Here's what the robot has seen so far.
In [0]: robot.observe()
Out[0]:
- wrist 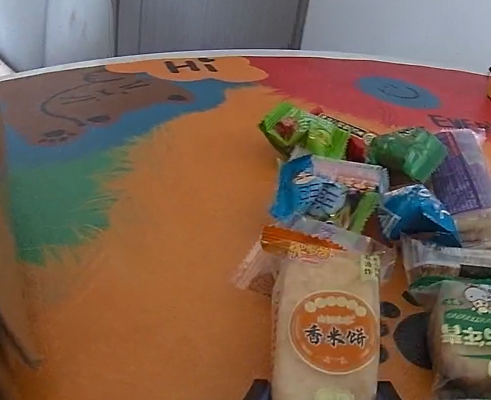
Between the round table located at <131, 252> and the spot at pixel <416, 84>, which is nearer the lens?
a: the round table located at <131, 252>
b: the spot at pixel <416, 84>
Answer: a
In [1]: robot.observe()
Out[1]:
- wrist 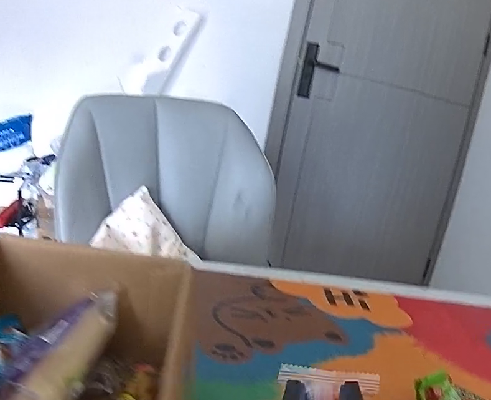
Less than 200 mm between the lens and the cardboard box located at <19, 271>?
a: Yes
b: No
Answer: b
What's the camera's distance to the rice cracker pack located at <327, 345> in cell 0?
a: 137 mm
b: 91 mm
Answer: a
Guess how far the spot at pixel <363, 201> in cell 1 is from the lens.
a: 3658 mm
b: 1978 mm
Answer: b
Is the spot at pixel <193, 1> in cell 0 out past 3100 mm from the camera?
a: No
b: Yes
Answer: a
